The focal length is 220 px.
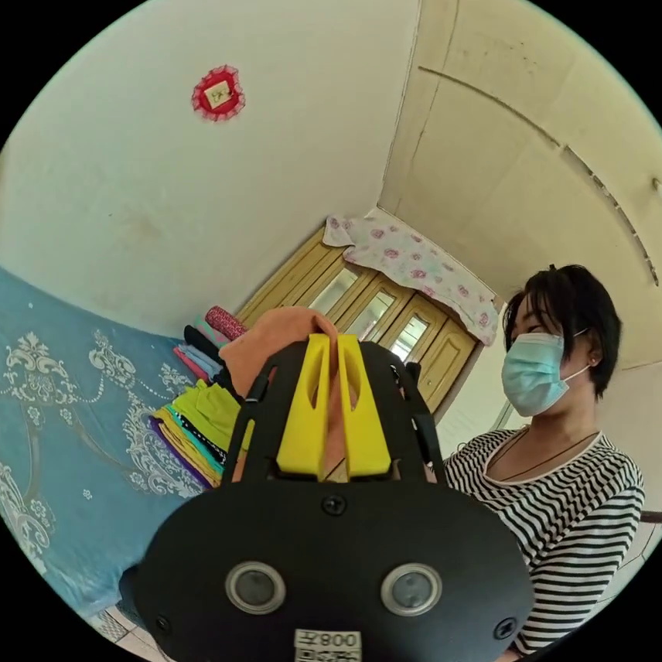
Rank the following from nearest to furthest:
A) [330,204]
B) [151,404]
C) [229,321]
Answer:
[151,404], [229,321], [330,204]

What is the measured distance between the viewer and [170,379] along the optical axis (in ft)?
3.310

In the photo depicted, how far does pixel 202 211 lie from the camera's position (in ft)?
3.347

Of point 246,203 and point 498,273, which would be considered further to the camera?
point 498,273

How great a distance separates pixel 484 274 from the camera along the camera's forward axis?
257.5cm

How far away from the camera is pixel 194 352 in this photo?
4.433ft

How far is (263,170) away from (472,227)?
2.460 metres

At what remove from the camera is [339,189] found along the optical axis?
199.3 centimetres

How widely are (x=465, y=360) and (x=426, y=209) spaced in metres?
2.033

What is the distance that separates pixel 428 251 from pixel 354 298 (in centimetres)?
97.0

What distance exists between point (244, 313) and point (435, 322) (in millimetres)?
1868

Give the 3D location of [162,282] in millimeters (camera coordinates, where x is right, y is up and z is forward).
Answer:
(-1033, 307, 1081)

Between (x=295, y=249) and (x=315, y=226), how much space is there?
13.56 inches

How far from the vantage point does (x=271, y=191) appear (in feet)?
4.436

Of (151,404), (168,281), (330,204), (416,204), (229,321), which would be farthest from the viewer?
(416,204)

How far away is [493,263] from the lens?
234.4 cm

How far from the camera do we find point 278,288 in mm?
2041

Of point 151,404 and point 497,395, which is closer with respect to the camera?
point 151,404

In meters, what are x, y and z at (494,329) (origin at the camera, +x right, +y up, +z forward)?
(1.674, 0.031, 1.855)

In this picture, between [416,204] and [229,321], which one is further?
[416,204]

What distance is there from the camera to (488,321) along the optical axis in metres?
1.890

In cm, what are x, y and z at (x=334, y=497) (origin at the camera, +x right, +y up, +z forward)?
(0.1, -4.4, 4.7)

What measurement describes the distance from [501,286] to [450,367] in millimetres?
1684
